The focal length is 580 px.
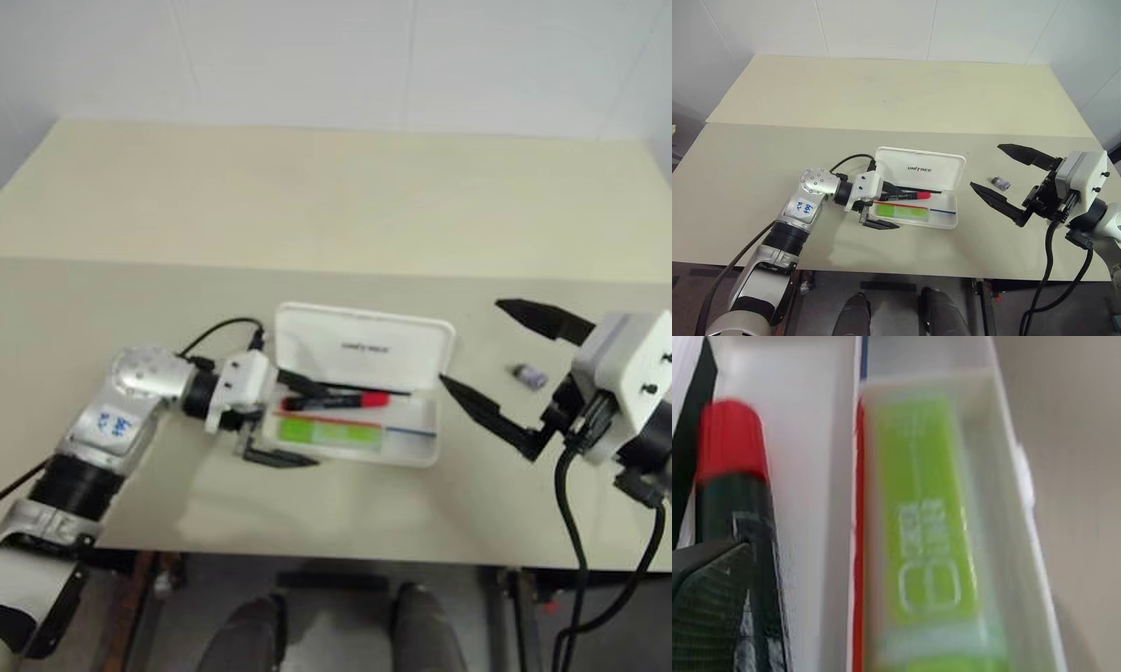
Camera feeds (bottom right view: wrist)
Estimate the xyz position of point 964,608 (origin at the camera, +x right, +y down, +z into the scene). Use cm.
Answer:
(1.3, 2.0, 11.1)

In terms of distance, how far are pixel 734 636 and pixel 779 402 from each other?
0.103 meters

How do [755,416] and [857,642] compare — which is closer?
[857,642]

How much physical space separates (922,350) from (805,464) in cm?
5.9

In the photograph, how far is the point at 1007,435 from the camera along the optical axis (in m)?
0.150

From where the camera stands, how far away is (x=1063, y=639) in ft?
0.398

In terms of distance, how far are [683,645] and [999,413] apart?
0.108 meters

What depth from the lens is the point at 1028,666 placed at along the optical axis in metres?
0.119

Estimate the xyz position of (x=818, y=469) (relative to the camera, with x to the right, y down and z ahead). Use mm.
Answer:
(-22, -10, 164)

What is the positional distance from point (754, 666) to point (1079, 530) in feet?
0.266

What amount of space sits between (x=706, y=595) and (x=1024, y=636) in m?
0.071

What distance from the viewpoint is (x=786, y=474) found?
163 millimetres

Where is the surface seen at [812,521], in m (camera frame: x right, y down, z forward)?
(-0.022, 0.005, 0.151)

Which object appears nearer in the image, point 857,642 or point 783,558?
point 857,642

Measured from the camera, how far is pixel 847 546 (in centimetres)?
14.5

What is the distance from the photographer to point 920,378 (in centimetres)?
15.5

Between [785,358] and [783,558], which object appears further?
[785,358]

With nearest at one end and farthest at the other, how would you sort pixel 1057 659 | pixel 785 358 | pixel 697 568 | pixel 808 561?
pixel 697 568 < pixel 1057 659 < pixel 808 561 < pixel 785 358

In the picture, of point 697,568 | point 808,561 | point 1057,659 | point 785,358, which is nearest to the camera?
point 697,568

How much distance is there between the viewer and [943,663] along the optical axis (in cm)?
10.4

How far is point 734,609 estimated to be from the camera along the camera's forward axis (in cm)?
9.6

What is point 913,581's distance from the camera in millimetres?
117
